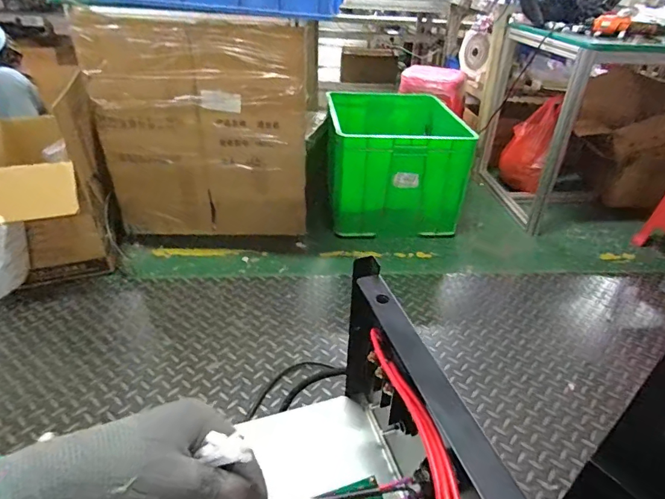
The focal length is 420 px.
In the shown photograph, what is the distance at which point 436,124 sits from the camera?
1830 millimetres

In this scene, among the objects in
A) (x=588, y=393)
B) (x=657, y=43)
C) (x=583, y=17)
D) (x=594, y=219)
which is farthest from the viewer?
(x=594, y=219)

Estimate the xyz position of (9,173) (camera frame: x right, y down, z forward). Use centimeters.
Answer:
(-82.6, -19.6, 110.4)

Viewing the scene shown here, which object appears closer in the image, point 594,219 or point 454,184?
point 454,184

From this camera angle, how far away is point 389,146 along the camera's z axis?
137.8 cm

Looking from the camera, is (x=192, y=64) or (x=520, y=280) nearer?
(x=192, y=64)

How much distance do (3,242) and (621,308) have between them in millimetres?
1771

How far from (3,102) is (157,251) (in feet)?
2.603

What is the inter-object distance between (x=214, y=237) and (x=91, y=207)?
0.379m

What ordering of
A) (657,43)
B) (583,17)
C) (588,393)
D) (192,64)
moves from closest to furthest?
(588,393) → (192,64) → (657,43) → (583,17)

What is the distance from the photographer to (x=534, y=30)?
5.233 feet

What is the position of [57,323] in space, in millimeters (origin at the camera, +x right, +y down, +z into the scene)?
(-750, 203, 1183)

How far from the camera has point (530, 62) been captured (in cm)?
208.2

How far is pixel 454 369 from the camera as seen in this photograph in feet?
3.528

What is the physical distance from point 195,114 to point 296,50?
1.169ft

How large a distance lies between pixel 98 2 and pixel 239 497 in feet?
3.886

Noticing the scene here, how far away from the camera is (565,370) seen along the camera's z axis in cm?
107.5

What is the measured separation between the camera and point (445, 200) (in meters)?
1.547

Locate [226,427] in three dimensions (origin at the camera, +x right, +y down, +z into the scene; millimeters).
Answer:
(-66, 112, 268)

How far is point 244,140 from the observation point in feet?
4.224

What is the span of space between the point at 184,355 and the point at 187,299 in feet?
0.719

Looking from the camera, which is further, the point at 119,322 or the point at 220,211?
the point at 220,211

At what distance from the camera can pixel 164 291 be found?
4.220 ft
